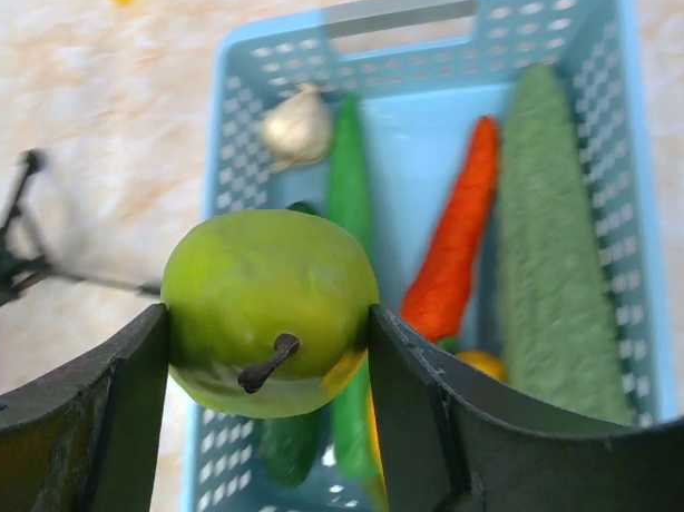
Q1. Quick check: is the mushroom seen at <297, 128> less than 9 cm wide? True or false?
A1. True

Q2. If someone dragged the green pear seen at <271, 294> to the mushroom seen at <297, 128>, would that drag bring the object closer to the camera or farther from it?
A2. farther

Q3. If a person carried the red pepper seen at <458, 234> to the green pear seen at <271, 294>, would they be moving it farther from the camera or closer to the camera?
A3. closer

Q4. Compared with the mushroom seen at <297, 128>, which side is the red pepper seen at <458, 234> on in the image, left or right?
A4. right

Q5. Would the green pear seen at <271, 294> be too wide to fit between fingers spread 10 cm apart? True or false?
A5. False

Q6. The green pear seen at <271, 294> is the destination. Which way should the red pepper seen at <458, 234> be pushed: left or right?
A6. left

